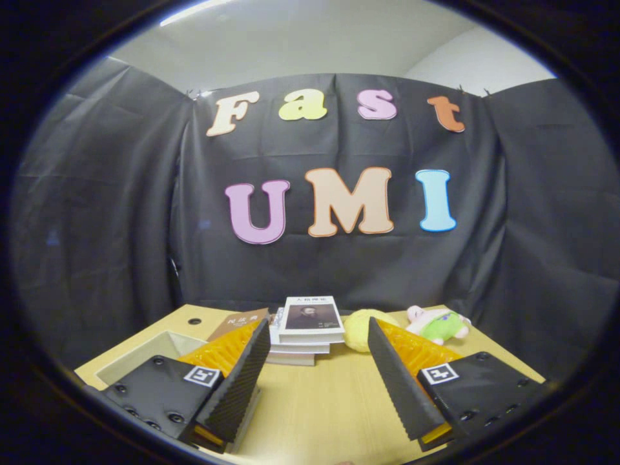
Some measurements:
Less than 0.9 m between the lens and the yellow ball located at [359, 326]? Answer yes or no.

Yes

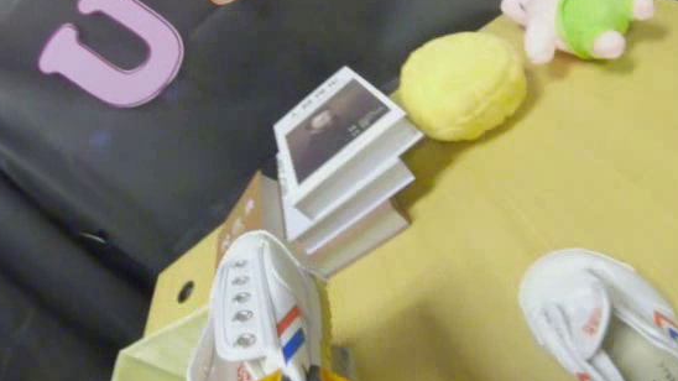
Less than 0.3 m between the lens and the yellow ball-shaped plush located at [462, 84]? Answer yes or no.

No

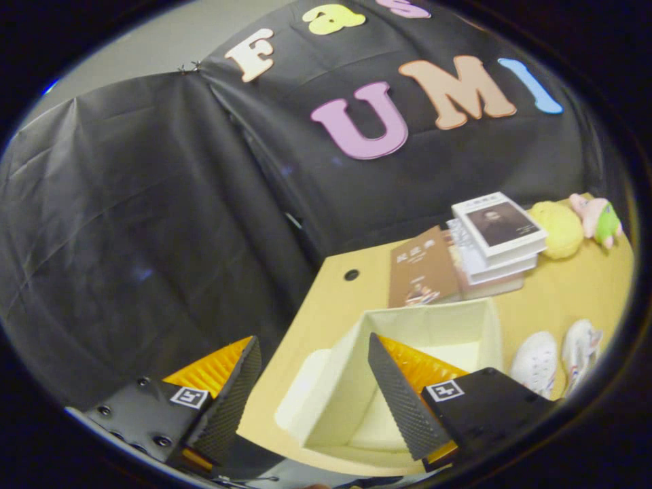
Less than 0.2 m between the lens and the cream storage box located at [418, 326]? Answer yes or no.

No

